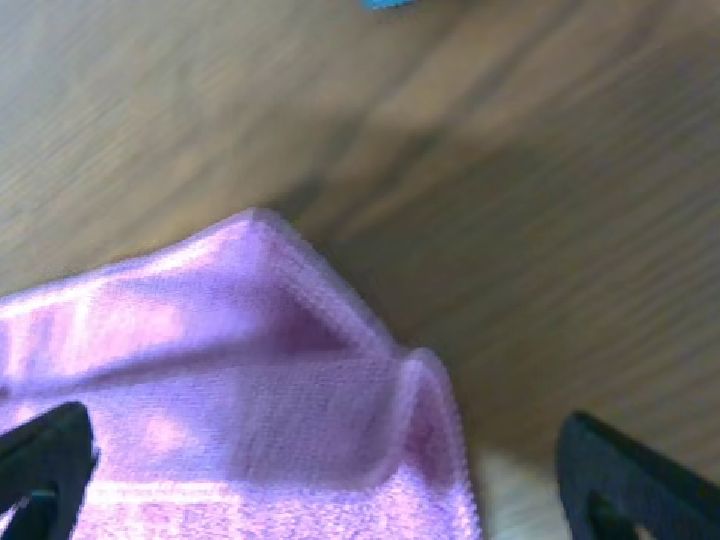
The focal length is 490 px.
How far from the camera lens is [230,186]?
0.172 meters

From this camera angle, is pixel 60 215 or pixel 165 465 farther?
pixel 60 215

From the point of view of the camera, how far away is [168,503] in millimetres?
153

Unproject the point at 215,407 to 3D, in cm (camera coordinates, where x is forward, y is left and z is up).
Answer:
(15.6, 4.7, -4.5)

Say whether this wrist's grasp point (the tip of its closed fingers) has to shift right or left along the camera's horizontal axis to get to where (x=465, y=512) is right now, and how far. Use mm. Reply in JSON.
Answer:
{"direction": "right", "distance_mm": 35}

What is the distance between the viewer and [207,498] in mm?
149

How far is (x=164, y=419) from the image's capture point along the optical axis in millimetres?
160

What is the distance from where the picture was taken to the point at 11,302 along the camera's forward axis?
19.6 centimetres

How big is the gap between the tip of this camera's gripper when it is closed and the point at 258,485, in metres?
0.063

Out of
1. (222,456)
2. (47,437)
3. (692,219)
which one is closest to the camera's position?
(47,437)

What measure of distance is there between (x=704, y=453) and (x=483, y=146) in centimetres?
9.5

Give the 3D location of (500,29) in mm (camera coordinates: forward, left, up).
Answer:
(153, -43, 74)

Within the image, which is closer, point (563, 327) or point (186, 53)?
point (563, 327)

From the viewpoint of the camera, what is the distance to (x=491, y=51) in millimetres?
152

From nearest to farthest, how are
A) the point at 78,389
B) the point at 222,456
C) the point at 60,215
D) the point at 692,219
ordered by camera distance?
the point at 692,219 → the point at 222,456 → the point at 78,389 → the point at 60,215

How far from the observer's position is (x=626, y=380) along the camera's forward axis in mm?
125

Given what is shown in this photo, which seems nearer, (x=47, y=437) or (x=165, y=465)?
(x=47, y=437)

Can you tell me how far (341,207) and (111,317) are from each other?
97 millimetres

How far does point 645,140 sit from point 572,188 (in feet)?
0.071

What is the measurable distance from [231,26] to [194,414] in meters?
0.147

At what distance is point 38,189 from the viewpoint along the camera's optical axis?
8.02 inches

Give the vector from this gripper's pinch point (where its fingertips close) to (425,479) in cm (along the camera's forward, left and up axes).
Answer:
(3.7, -2.5, -2.2)

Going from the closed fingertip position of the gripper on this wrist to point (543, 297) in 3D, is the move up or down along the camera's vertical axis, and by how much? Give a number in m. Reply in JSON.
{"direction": "up", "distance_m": 0.027}

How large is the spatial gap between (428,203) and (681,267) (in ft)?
0.217

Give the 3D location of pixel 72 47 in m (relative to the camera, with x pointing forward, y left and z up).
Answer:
(0.215, 0.134, 0.104)

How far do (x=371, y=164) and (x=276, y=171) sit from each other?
34 millimetres

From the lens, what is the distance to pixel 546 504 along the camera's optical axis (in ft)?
0.410
